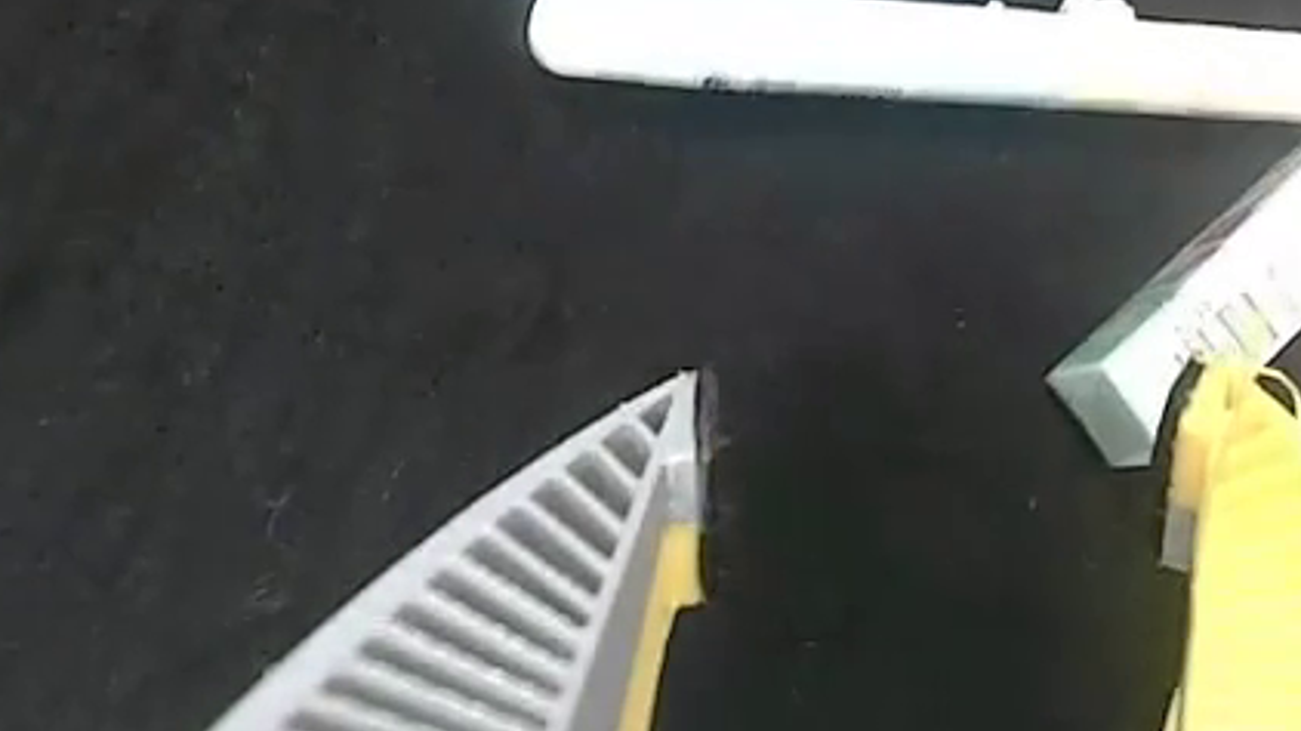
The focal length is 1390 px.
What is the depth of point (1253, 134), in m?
0.202
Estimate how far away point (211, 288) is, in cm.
15.7
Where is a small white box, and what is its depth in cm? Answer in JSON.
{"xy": [1265, 269], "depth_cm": 18.4}
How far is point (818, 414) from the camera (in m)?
0.176
